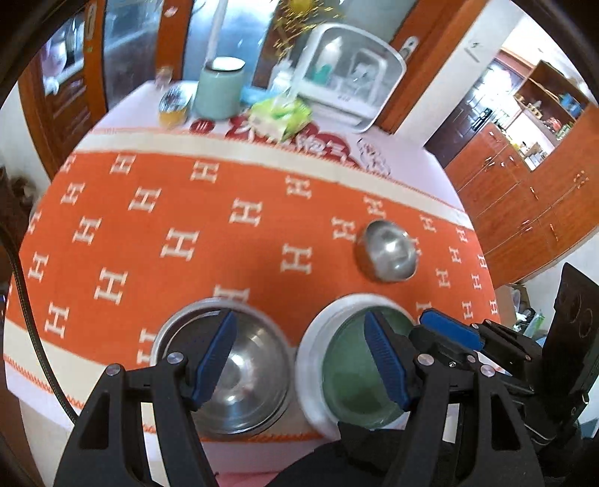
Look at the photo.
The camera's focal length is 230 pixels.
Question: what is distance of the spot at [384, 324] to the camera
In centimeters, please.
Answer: 10.0 cm

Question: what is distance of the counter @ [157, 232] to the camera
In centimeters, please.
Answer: 28.8 cm

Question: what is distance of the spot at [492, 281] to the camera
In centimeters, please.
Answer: 141.4 cm

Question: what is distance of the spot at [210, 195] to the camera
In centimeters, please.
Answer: 34.7 cm

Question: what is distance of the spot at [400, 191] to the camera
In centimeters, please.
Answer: 53.4 cm

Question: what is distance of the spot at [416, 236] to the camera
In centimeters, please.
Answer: 47.0 cm

